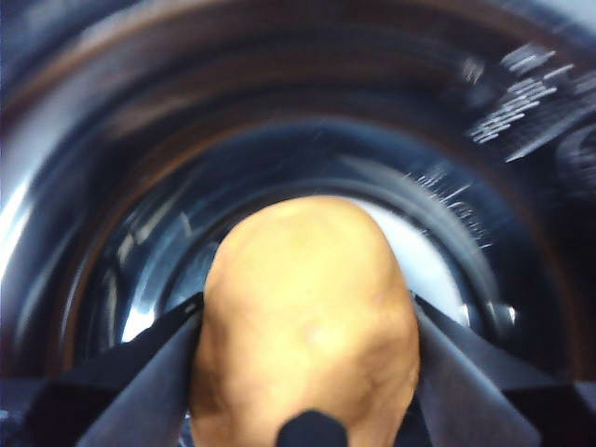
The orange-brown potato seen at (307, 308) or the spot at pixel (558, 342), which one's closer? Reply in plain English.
The orange-brown potato seen at (307, 308) is nearer.
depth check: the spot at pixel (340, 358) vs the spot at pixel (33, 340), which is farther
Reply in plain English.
The spot at pixel (33, 340) lies farther out.
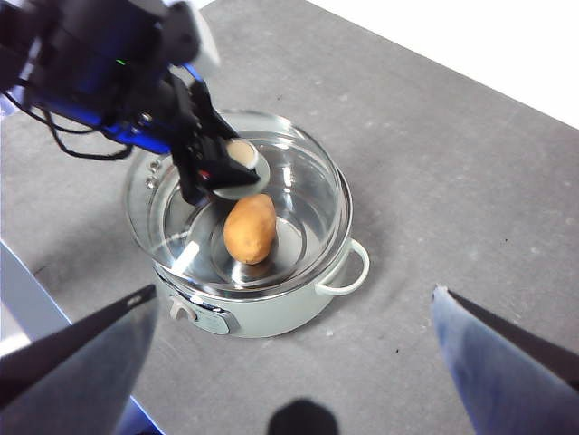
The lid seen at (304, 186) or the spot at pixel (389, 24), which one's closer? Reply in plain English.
The lid seen at (304, 186) is nearer.
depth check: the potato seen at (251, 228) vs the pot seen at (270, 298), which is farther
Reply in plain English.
The potato lies farther out.
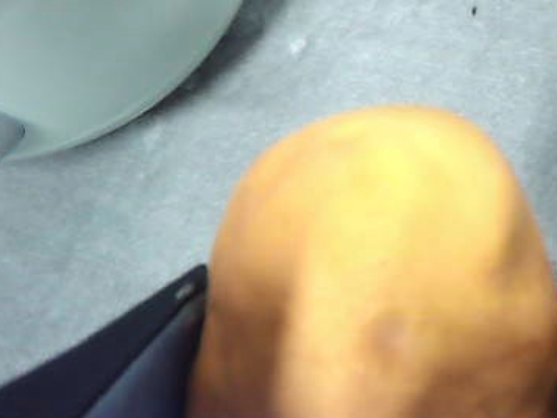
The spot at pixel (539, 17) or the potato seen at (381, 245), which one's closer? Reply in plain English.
The potato seen at (381, 245) is nearer.
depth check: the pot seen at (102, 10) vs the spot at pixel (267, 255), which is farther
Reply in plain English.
The pot seen at (102, 10) lies farther out.
